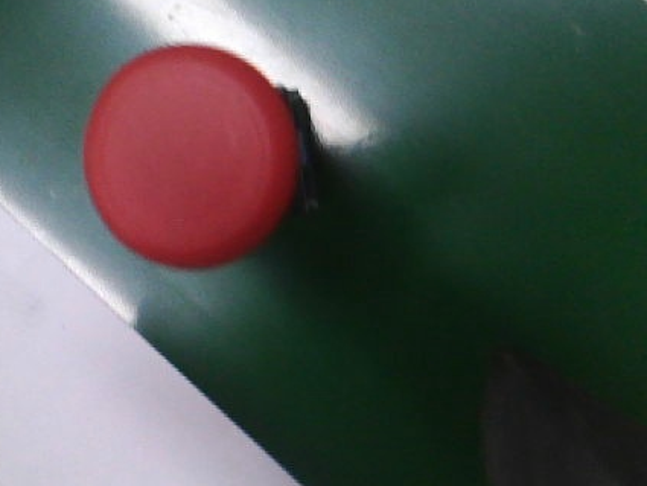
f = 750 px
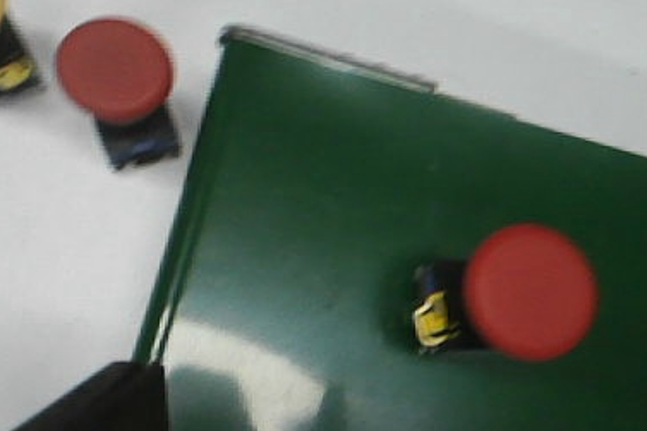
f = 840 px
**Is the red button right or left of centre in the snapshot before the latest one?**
left

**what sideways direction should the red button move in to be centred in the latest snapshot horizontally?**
left

